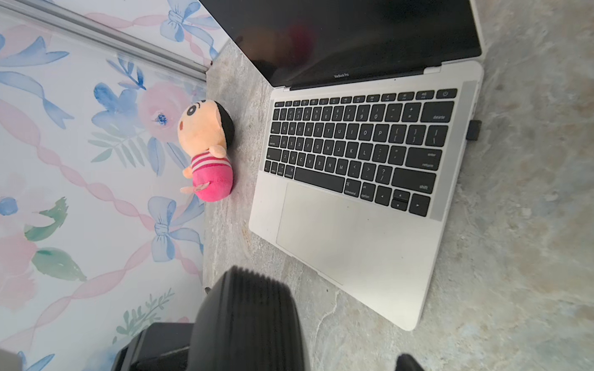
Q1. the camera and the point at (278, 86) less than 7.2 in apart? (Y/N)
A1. N.

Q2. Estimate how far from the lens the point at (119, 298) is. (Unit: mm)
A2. Approx. 579 mm.

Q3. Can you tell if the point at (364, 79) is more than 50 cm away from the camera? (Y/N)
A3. N.

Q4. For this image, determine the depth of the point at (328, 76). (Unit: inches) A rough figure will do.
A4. Approx. 14 in.

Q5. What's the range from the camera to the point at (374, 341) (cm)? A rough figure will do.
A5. Approx. 27 cm.

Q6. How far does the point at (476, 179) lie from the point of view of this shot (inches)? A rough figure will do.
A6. Approx. 9 in.

